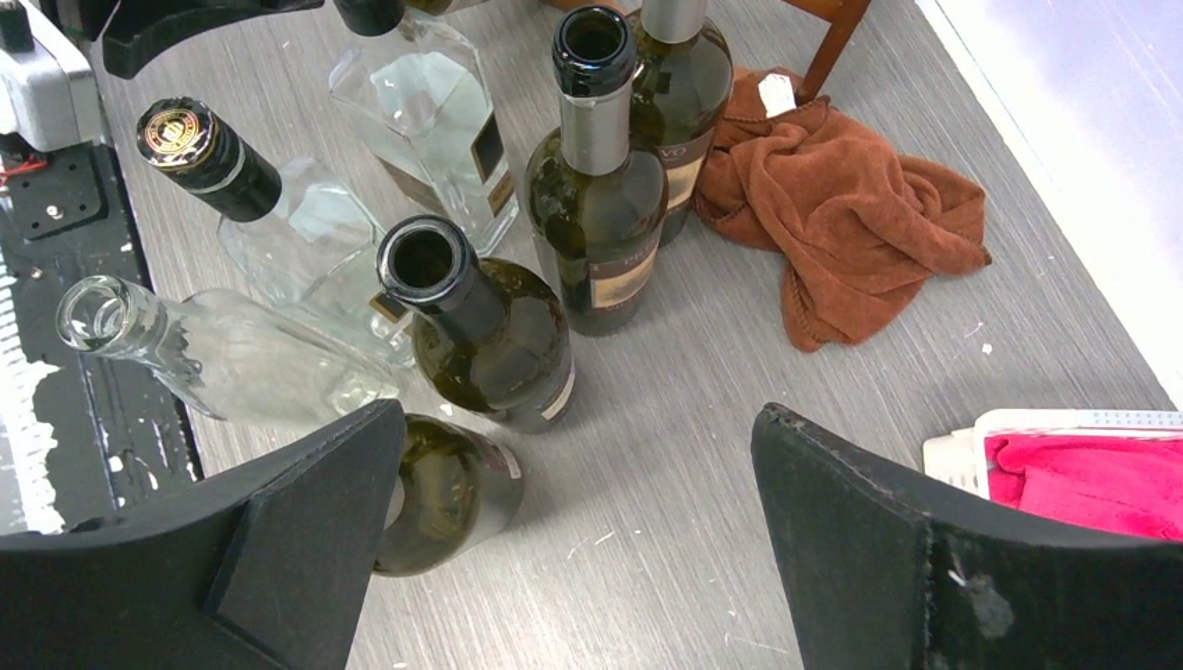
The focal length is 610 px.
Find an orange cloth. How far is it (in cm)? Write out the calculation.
Location: (811, 194)
Opposite edges: (782, 310), (882, 138)
Size in pixels = sqrt((882 - 782)^2 + (310 - 138)^2) = 199 px
Physical size ≈ 14.5 cm
Depth = focal length * physical size / size in pixels = 610 * 14.5 / 199 = 44.4 cm
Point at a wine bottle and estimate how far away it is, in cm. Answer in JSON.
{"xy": [684, 55], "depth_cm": 29.0}
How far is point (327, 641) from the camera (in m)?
0.108
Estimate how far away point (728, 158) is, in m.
0.467
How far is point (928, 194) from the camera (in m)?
0.466
